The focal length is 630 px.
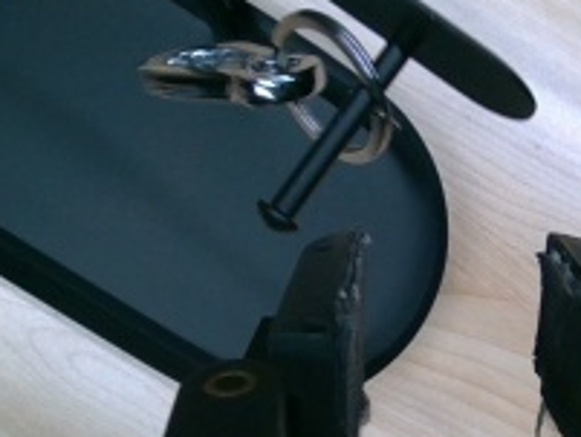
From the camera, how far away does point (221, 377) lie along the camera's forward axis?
0.075m

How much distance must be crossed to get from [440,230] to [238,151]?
102mm

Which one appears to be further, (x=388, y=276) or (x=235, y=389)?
(x=388, y=276)

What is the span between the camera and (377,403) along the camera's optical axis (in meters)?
0.297

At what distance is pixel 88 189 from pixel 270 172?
8.6 cm

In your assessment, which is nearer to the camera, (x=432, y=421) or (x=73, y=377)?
(x=432, y=421)

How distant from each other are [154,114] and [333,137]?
217 millimetres

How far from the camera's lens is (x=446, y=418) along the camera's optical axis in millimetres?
293

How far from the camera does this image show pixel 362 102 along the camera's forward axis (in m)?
0.111

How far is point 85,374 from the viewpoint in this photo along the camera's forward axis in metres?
0.314

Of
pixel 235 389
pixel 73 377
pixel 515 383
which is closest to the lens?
pixel 235 389

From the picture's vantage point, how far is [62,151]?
31.9 centimetres

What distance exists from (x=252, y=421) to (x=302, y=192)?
4.9cm

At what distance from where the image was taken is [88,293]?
0.313 meters

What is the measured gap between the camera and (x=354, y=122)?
4.37 inches

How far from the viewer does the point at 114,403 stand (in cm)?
31.2

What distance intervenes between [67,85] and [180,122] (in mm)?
55

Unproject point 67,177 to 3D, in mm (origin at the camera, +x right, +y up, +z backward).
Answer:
(-102, 18, -319)

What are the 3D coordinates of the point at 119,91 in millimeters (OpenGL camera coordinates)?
(-77, 59, -316)

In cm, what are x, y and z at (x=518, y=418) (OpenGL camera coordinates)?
(11.2, -9.8, -28.9)

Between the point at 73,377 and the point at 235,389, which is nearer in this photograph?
the point at 235,389

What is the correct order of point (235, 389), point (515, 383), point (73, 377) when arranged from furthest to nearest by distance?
point (73, 377), point (515, 383), point (235, 389)

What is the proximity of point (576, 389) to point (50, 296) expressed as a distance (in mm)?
277
